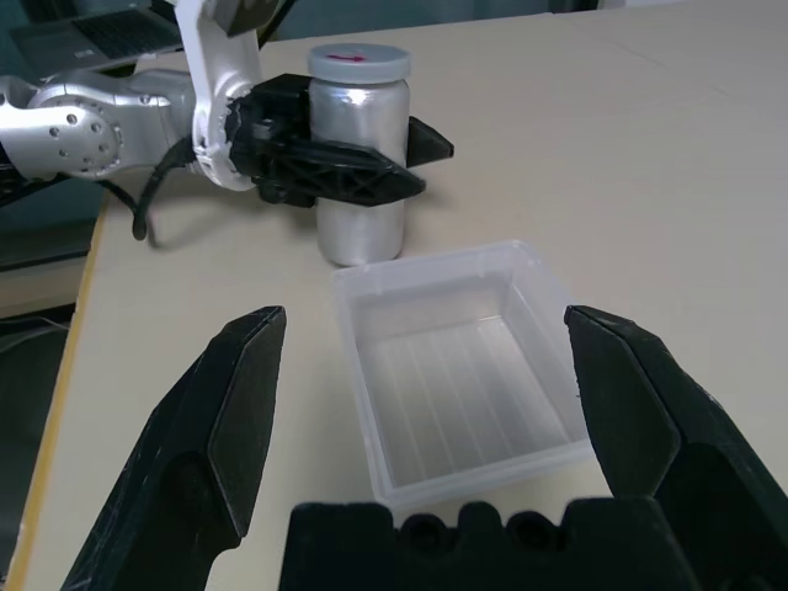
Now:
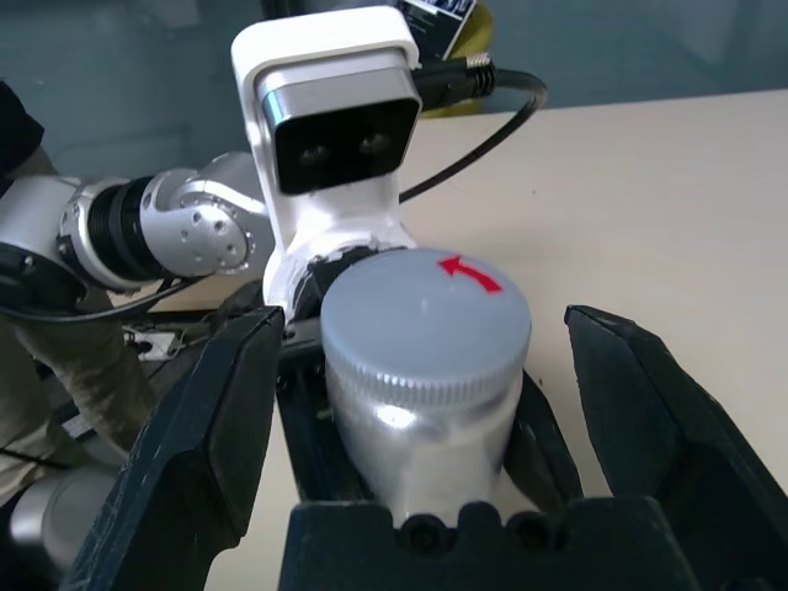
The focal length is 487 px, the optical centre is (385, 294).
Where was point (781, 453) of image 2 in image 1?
[561, 218]
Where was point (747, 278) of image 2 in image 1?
[520, 131]
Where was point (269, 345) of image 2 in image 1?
on the gripper
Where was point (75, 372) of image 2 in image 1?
out of view
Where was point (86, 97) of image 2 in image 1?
out of view
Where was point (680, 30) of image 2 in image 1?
out of view
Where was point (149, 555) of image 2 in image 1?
on the gripper
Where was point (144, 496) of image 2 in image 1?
on the gripper
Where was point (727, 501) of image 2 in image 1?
on the gripper
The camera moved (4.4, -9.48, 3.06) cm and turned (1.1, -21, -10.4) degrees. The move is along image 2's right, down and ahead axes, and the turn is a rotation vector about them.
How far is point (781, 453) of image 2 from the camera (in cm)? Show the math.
Match in image 1: (561, 218)
Lens distortion: small
Without the rotation = (561, 218) rotated by (-1.1, 21, 10.4) degrees = (819, 270)
Disparity in y = 270 - 453 = -183 px
Pixels from centre = 270 - 294 = -24 px
Depth = (focal length · move down - pixels from centre · move ahead) / disparity = (487 · (-9.48) - (-24) · 3.06) / (-183) = (-4616.76 - (-73.44)) / (-183) = -4543.32 / (-183) = 24.8 cm
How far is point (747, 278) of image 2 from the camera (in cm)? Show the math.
Match in image 1: (520, 131)
Lens distortion: small
Without the rotation = (520, 131) rotated by (-1.1, 21, 10.4) degrees = (778, 159)
Disparity in y = 159 - 278 = -119 px
Pixels from centre = 159 - 294 = -135 px
Depth = (focal length · move down - pixels from centre · move ahead) / disparity = (487 · (-9.48) - (-135) · 3.06) / (-119) = (-4616.76 - (-413.1)) / (-119) = -4203.66 / (-119) = 35.3 cm
